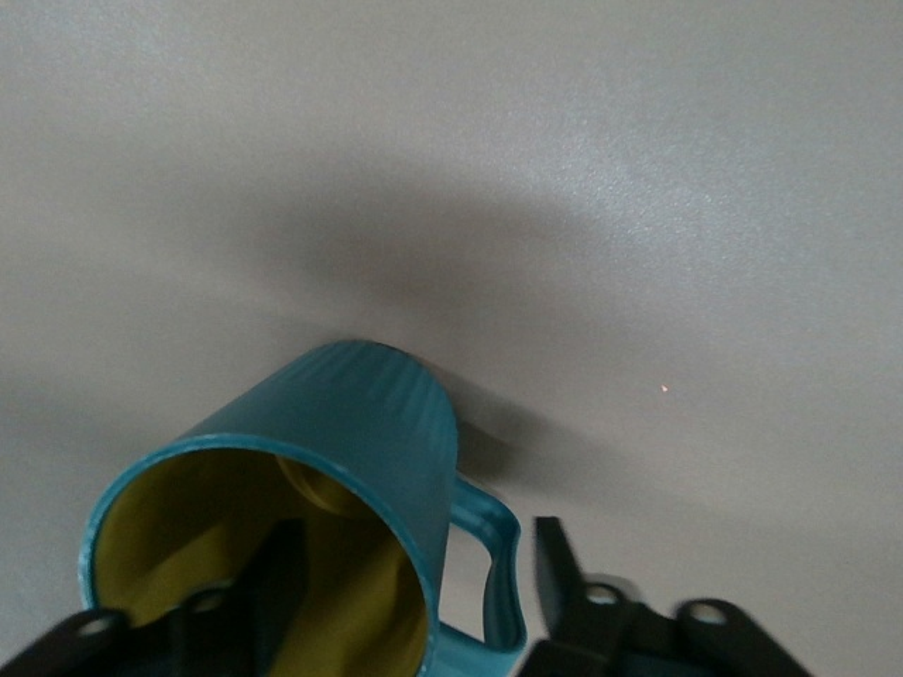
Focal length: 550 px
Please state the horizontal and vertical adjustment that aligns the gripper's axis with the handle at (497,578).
right by 2.5 cm, down by 2.0 cm
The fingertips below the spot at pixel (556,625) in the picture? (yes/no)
no
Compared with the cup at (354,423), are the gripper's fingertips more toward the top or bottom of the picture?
bottom
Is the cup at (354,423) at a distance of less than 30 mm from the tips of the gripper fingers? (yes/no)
no
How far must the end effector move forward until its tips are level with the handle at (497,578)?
approx. 1.2 cm
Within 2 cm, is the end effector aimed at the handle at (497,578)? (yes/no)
no
